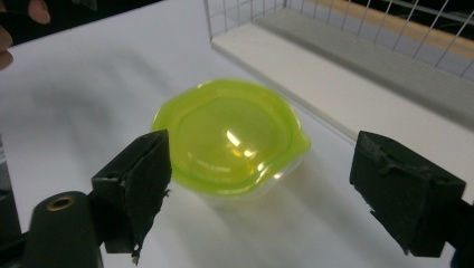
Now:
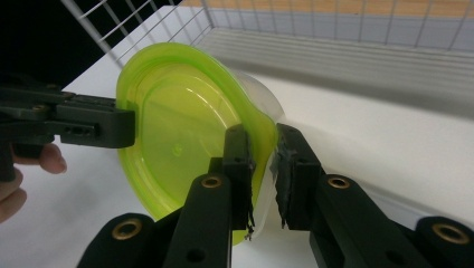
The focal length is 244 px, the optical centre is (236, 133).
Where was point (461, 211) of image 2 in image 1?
hidden
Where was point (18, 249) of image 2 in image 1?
[70, 115]
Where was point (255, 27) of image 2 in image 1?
[324, 19]
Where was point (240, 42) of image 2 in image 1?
[308, 26]
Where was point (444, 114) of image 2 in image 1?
[466, 130]
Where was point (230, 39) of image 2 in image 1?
[299, 21]
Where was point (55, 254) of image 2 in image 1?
[103, 128]
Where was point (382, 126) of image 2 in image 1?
[413, 123]
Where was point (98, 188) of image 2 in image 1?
[151, 94]
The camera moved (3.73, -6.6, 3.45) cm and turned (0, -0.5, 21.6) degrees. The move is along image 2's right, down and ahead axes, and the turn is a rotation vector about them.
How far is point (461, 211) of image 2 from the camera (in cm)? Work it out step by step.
Same point in image 1: hidden, so can't triangulate
Depth ≈ 14.5 cm
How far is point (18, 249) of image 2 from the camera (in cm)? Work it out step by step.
Same point in image 1: (70, 115)
Lens distortion: small
Corrected for the turn = (70, 115) rotated by (0, 0.5, -21.6) degrees = (78, 177)
Parallax in y = 177 - 249 = -72 px
Pixels from centre = 177 - 133 = 44 px
Depth = (focal length · move down - pixels from centre · move ahead) / parallax = (244 · (-6.6) - 44 · 3.45) / (-72) = (-1610.4 - 151.8) / (-72) = -1762.2 / (-72) = 24.5 cm
